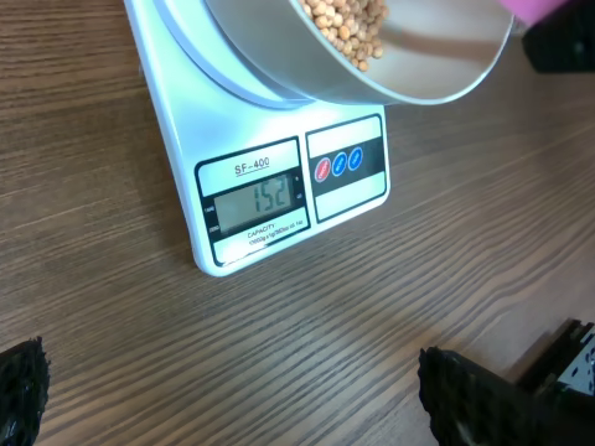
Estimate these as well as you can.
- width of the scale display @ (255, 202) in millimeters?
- approx. 19 millimetres
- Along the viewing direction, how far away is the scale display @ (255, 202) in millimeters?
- approx. 214 millimetres
